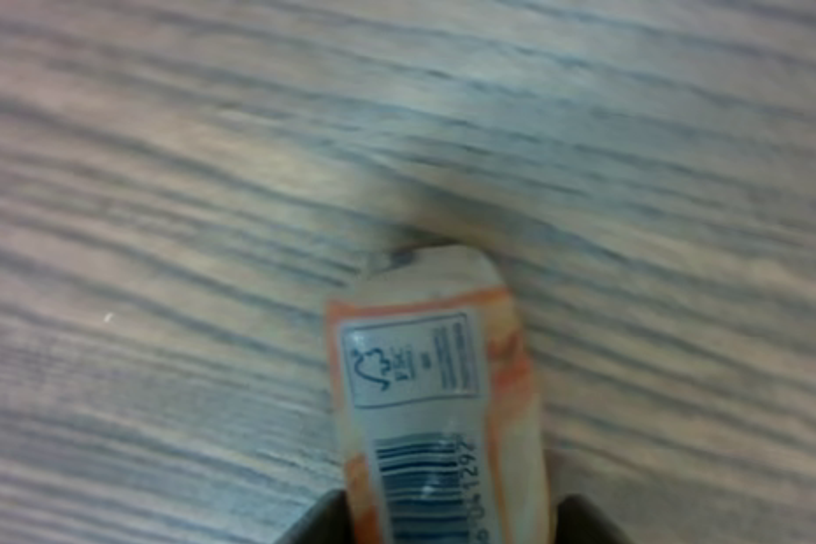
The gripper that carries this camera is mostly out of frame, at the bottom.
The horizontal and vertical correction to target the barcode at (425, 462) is 0 centimeters left and 2 centimeters up.
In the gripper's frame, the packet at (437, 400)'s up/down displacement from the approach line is 3 centimeters up.
